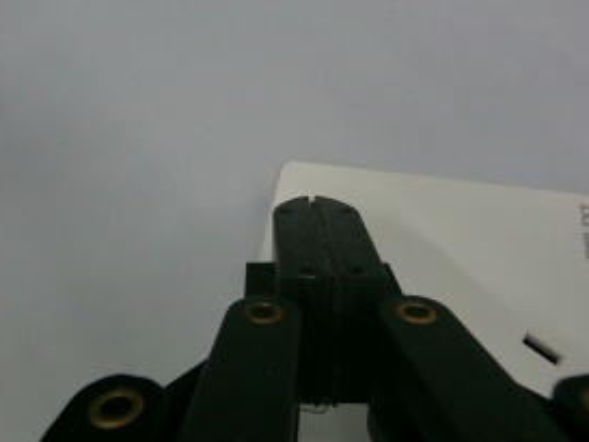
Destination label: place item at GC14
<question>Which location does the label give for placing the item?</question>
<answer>Location GC14</answer>
<question>Need to know the nearer one: point (212, 313) or point (324, 277). Answer in a sentence.</question>
<answer>Point (324, 277) is nearer.</answer>
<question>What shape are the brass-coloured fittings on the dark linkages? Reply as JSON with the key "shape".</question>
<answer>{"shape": "round"}</answer>
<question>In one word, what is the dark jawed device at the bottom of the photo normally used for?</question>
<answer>Gripping</answer>
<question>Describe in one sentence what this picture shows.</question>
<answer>A closed black gripper is seen above a flat, off-white item with a rounded corner, lying on a plain pale grey surface.</answer>
<question>Given the spot at (542, 350) and point (175, 242), return the one farther from the camera. Answer in a sentence.</question>
<answer>Point (175, 242) lies farther out.</answer>
<question>For this image, is point (387, 352) less than 38 millimetres away from the camera? Reply YES or NO.</question>
<answer>NO</answer>
